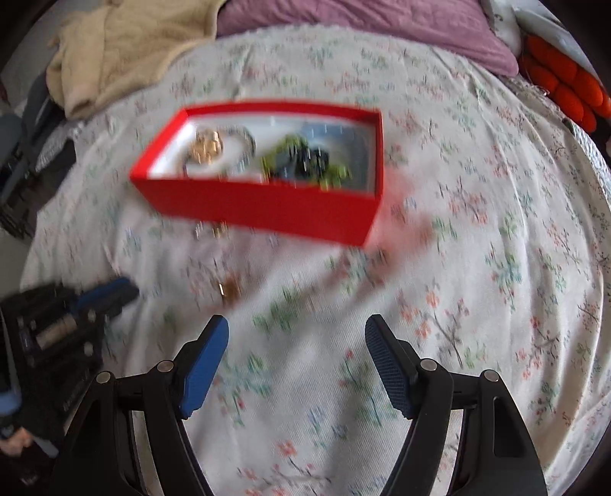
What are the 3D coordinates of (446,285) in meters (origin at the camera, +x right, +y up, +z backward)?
(0.101, -0.019, -0.138)

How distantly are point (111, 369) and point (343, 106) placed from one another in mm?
280

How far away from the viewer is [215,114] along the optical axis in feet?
0.579

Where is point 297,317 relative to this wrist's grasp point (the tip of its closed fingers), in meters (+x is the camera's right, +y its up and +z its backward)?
(-0.002, -0.001, -0.016)

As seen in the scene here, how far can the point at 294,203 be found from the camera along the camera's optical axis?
13.4 centimetres

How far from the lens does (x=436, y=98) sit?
0.220m

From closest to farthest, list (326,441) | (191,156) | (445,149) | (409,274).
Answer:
(326,441)
(409,274)
(191,156)
(445,149)

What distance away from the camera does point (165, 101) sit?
28.6 cm

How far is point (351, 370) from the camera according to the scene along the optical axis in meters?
0.128

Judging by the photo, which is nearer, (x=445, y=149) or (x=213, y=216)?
(x=213, y=216)

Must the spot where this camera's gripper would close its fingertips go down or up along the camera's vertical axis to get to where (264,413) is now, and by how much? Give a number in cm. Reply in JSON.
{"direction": "down", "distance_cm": 6.0}

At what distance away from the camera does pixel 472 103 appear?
0.210 metres

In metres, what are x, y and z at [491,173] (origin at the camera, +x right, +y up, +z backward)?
(0.205, 0.091, -0.176)

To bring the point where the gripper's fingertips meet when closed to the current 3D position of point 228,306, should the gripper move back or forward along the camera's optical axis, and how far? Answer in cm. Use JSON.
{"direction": "forward", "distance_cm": 2.1}

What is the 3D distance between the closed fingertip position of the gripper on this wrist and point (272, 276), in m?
0.042

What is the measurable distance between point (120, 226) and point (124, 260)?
0.138 feet

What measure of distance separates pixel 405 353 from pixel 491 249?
14.2 cm

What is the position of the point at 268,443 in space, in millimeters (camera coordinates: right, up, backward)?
(-19, -115, -112)

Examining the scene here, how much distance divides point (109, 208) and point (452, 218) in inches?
13.37

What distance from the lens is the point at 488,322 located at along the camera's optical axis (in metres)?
0.125

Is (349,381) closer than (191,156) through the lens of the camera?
Yes

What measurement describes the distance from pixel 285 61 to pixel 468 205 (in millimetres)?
308

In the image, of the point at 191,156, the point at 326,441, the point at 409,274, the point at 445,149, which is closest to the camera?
the point at 326,441

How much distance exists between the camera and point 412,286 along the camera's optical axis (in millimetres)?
141

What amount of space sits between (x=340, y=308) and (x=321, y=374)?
0.043m

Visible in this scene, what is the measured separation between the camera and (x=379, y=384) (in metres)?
0.122
